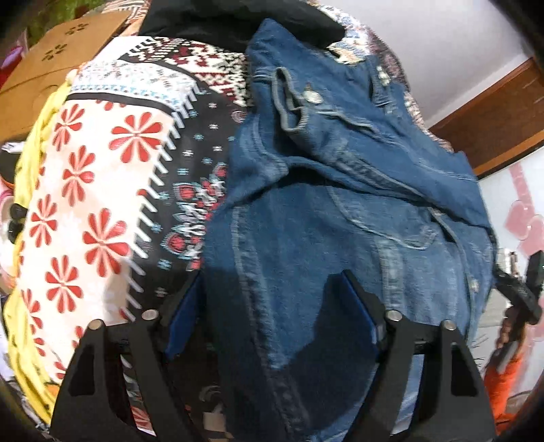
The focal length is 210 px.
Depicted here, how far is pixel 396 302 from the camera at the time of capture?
101mm

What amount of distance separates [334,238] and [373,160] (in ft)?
0.295

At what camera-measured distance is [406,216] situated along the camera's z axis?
0.163m

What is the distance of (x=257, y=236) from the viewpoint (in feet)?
0.386

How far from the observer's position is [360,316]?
77 millimetres

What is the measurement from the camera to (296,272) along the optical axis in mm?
112

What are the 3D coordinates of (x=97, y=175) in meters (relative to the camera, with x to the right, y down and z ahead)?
(-0.111, -0.029, 0.095)

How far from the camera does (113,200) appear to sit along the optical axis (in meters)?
0.100

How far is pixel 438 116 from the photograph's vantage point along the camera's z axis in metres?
1.547

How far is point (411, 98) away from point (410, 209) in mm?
676

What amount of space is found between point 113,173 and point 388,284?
0.598 ft

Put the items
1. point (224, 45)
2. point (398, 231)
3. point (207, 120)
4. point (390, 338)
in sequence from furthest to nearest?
point (224, 45), point (207, 120), point (398, 231), point (390, 338)

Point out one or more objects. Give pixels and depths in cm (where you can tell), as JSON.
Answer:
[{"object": "black garment", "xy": [221, 19]}, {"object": "blue denim jacket", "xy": [339, 210], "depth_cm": 13.3}, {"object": "patterned bedspread", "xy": [112, 190], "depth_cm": 10.1}, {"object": "brown cardboard box", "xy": [40, 67]}]

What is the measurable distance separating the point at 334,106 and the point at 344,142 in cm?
4.6

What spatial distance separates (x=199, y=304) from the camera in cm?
9.6

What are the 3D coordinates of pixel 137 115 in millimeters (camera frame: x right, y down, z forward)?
(-98, -76, 114)

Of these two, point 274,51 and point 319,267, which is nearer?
point 319,267

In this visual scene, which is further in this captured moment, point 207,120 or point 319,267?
point 207,120
